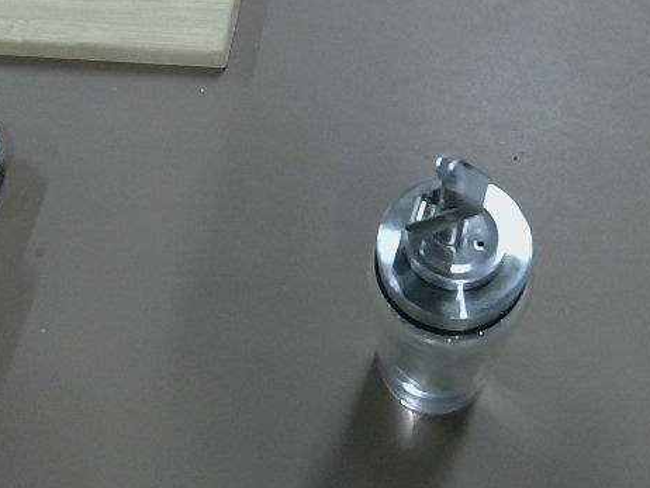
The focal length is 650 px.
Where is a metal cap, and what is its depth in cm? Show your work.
Location: (455, 236)
Edge pixels: (397, 310), (510, 198)
Apparent size = √((510 − 397)² + (310 − 198)²) = 159 px
Actual size ≈ 5.3 cm
Distance from the camera = focal length × actual size / apparent size = 650 × 5.3 / 159 = 21.7 cm
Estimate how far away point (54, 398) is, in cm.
36.6
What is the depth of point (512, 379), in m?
0.355
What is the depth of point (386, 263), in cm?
21.7
